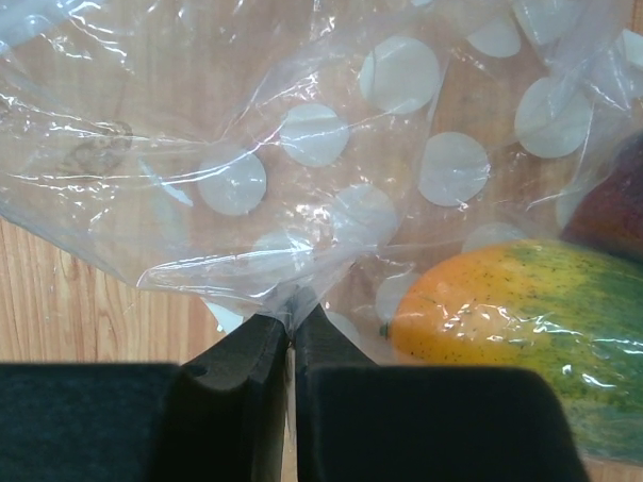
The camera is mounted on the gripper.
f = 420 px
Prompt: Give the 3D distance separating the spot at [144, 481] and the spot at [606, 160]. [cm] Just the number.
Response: 17.8

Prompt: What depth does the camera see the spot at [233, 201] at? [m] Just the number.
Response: 0.183

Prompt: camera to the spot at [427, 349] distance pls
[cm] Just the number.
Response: 13.2

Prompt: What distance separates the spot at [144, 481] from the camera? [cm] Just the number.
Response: 3.1

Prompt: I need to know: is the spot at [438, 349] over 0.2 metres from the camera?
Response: No

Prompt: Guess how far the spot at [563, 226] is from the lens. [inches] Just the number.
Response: 6.2

